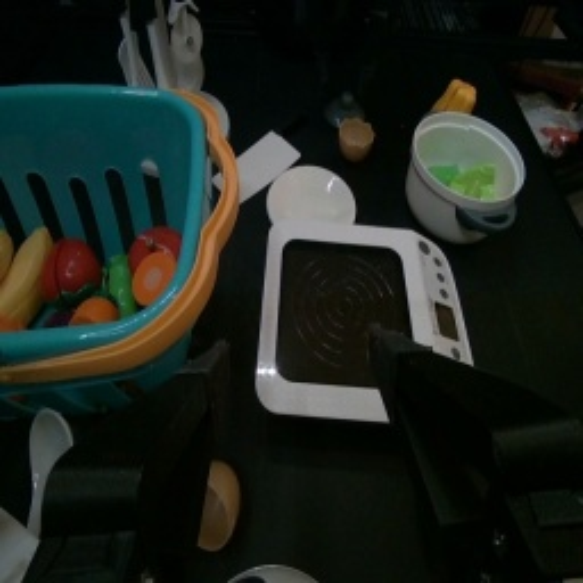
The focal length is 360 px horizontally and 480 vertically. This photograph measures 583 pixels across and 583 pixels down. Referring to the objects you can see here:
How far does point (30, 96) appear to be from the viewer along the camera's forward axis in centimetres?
27.9

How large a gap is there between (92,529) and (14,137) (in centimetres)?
33.3

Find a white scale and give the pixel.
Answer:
[365,322]

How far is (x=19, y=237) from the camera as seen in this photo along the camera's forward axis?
0.343 m

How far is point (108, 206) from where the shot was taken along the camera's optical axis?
0.335m

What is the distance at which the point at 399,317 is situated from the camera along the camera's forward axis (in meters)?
0.319

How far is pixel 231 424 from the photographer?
306 millimetres

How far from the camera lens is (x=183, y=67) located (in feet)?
1.583

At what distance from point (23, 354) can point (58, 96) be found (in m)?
0.177

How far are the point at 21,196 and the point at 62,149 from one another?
5.7 cm

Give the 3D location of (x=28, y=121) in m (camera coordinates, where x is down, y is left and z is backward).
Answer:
(-0.106, 0.216, -0.289)

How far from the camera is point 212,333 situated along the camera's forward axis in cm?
34.7

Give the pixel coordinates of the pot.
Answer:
(467, 171)

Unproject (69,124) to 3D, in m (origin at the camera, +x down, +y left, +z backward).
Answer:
(-0.106, 0.186, -0.294)

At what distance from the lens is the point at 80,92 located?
28.3cm

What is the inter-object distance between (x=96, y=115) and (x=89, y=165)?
0.129ft
